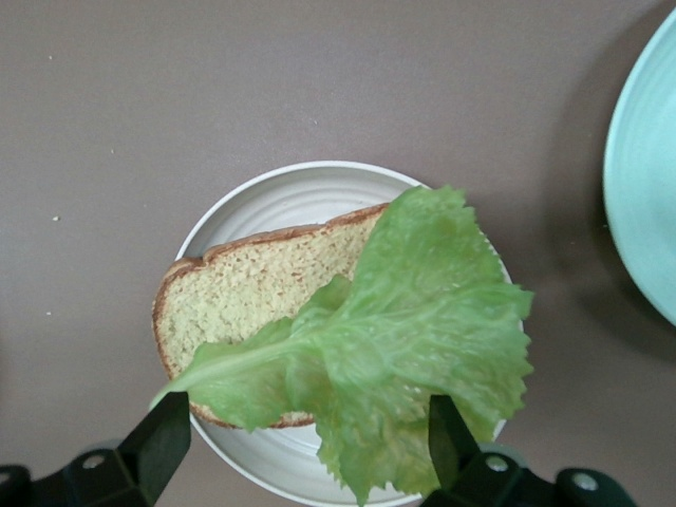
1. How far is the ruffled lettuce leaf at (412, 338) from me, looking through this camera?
By my estimate, the ruffled lettuce leaf at (412, 338) is 14.8 cm from the camera.
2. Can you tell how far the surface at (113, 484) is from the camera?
The surface at (113, 484) has a depth from the camera of 9.6 cm.
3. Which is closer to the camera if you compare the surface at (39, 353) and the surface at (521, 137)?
Depth-wise, of the surface at (39, 353) and the surface at (521, 137), the nearer is the surface at (521, 137).
